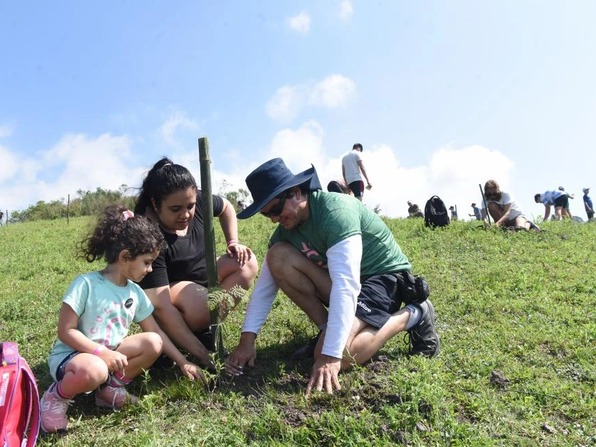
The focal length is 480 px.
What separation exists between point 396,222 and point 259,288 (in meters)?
8.12

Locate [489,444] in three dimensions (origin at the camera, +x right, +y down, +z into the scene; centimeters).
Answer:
(104, 121, 261)

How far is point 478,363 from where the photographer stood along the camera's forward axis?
3.68m

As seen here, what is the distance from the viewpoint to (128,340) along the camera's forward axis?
310 centimetres

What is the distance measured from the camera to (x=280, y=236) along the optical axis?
3845mm

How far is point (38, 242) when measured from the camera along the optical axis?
36.7ft

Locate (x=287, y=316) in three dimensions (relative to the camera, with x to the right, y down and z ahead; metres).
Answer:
(-0.11, 0.94, 4.82)

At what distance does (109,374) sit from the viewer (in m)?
3.02

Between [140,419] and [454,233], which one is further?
[454,233]

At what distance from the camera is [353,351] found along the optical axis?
3306mm

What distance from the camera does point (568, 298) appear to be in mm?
5494

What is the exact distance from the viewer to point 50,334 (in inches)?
179

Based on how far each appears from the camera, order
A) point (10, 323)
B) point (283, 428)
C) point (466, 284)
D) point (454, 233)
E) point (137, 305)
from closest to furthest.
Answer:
point (283, 428) < point (137, 305) < point (10, 323) < point (466, 284) < point (454, 233)

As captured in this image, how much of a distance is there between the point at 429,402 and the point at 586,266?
5.38 m

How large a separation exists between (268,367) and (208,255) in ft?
3.20

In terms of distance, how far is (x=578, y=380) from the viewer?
139 inches

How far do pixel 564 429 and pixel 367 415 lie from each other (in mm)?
1194

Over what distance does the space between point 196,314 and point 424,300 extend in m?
1.78

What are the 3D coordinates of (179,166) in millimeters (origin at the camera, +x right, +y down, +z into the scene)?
(-903, -430, 3615)

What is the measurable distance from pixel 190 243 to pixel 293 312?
61.5 inches

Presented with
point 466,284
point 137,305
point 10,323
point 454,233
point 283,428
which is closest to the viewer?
point 283,428

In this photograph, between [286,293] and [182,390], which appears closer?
[182,390]
